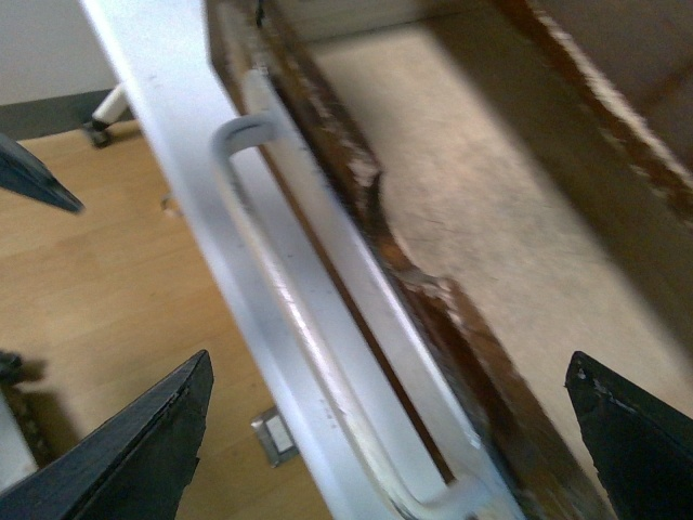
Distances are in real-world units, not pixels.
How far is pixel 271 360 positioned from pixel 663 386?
22.7 centimetres

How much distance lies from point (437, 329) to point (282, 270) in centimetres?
5.7

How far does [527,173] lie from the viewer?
0.252 meters

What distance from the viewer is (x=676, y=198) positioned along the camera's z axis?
157 mm

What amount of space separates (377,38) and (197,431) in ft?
0.846

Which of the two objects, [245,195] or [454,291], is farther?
[245,195]

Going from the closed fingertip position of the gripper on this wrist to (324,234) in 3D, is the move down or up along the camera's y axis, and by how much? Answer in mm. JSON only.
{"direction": "up", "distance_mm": 35}

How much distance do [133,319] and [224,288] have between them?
792 millimetres

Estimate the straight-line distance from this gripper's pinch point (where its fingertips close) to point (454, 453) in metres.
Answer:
0.068

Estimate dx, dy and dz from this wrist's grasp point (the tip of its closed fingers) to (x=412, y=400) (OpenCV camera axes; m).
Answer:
(0.016, 0.027, 0.059)

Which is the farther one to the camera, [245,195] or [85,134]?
[85,134]

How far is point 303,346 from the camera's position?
147 mm

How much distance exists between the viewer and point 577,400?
9.7cm

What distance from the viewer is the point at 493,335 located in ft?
0.414

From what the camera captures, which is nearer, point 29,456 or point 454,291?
point 454,291

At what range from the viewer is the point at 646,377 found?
0.700 feet

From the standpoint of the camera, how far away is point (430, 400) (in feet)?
0.482

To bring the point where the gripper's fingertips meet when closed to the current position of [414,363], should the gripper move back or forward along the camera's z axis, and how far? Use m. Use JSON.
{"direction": "forward", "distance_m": 0.048}

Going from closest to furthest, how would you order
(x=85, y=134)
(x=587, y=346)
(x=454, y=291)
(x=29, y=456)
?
1. (x=454, y=291)
2. (x=587, y=346)
3. (x=29, y=456)
4. (x=85, y=134)

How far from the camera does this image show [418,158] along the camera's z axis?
24.1 centimetres

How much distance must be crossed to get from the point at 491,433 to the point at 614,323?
0.135 m

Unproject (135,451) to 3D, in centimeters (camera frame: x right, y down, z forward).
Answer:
(-3.4, 3.0, 6.9)

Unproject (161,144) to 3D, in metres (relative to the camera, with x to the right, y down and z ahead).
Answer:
(-0.149, -0.098, 0.347)

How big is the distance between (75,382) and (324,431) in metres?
0.848

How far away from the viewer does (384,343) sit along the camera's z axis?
160mm

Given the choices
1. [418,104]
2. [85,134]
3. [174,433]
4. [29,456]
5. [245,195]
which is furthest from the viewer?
[85,134]

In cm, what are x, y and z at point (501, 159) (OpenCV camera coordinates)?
(9.1, -6.2, 25.3)
